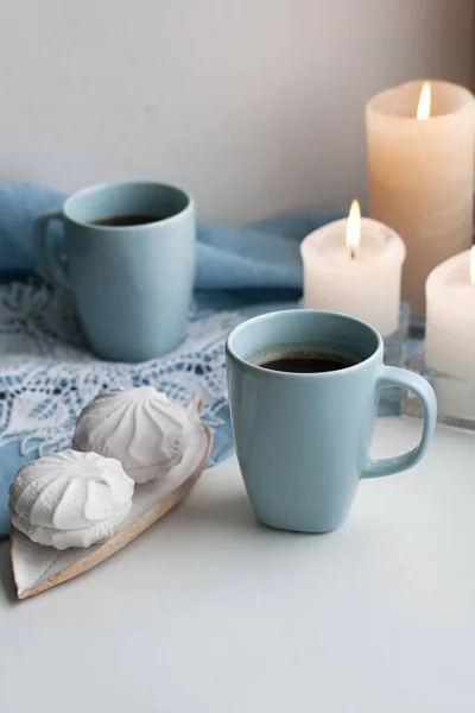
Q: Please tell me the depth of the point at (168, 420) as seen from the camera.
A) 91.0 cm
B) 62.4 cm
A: A
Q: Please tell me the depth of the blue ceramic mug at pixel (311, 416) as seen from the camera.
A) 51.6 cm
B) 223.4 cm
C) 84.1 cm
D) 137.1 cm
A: C
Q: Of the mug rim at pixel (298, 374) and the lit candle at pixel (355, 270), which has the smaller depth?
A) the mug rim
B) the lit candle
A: A
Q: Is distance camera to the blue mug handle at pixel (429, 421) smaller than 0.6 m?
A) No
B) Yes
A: A
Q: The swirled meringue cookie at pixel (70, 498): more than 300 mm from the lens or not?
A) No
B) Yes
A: B
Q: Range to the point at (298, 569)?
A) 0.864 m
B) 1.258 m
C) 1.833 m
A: A
